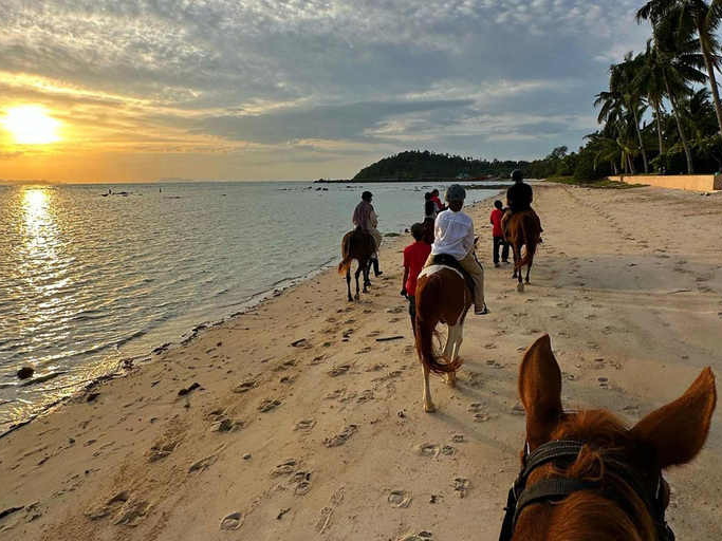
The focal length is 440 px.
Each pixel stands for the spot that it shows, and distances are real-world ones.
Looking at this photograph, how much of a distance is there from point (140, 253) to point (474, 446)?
61.1ft

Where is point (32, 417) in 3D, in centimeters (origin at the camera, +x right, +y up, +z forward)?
(-442, -198, 569)

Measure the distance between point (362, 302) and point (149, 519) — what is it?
279 inches

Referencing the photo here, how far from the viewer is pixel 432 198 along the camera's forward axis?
12418mm

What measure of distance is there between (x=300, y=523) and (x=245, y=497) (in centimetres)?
62

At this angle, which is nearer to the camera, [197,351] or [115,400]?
[115,400]

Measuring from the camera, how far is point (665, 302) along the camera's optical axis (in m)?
7.25

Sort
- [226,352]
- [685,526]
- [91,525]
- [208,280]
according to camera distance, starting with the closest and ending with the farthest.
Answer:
[685,526] → [91,525] → [226,352] → [208,280]

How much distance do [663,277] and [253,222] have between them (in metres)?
29.4

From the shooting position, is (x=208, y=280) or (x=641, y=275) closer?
(x=641, y=275)

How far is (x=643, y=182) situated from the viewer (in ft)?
127

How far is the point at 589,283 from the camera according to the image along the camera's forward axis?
895 cm

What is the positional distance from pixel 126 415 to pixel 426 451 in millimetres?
4008

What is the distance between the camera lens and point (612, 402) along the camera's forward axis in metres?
4.53

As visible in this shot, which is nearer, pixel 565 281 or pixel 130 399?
pixel 130 399

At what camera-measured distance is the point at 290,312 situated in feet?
33.3

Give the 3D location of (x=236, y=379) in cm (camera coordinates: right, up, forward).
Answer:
(-185, -162, 637)

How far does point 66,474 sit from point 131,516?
1.37m

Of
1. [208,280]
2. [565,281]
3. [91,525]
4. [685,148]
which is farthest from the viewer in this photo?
[685,148]

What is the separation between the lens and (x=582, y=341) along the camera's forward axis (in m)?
6.05

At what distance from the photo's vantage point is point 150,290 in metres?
12.5

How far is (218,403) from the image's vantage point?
18.3 ft

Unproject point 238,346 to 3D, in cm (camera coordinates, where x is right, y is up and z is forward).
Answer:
(-229, -141, 801)
